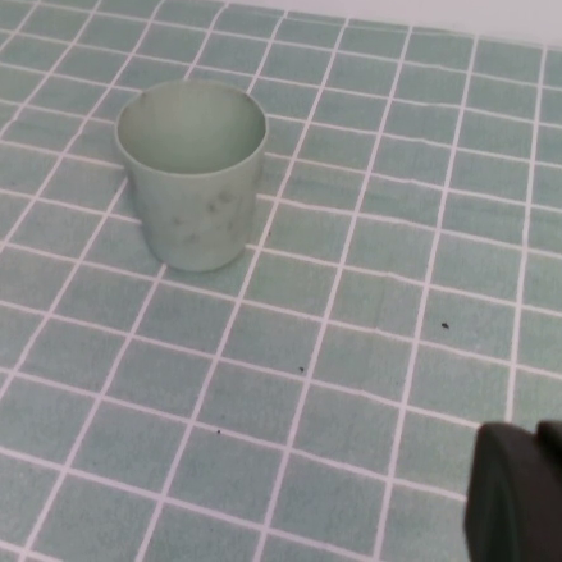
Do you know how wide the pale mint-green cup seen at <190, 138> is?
69 mm.
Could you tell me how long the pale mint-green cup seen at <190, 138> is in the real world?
103 mm.
